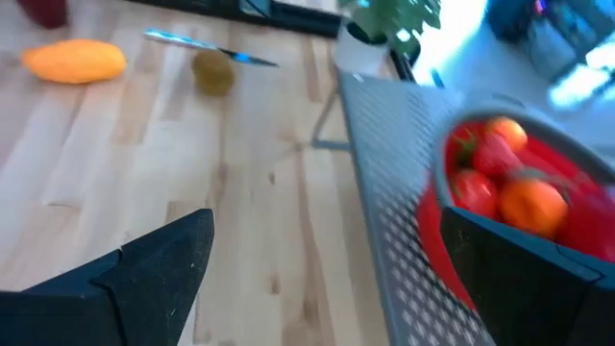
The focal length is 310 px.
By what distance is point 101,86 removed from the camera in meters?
0.443

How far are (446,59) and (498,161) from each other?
2537 mm

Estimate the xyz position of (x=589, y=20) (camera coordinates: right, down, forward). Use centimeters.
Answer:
(228.6, -121.3, 250.1)

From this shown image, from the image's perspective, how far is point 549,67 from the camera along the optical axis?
2674 mm

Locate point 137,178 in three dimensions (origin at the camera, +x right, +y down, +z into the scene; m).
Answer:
(-0.205, 0.008, 0.380)

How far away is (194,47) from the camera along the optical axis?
1.772ft

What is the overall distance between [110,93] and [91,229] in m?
0.208

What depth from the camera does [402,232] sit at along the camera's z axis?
27.2cm

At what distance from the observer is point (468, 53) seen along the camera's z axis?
2.571 metres

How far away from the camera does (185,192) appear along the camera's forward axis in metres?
0.386

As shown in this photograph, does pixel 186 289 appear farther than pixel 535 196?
No

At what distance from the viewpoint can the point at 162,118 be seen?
1.443ft

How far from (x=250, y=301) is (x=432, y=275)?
7.49 inches

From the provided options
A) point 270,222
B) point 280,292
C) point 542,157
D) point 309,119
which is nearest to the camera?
point 542,157

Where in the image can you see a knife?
(208, 47)

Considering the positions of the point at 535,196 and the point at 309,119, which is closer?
the point at 535,196

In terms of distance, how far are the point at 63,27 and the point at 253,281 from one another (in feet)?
1.626

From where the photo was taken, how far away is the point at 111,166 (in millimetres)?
380
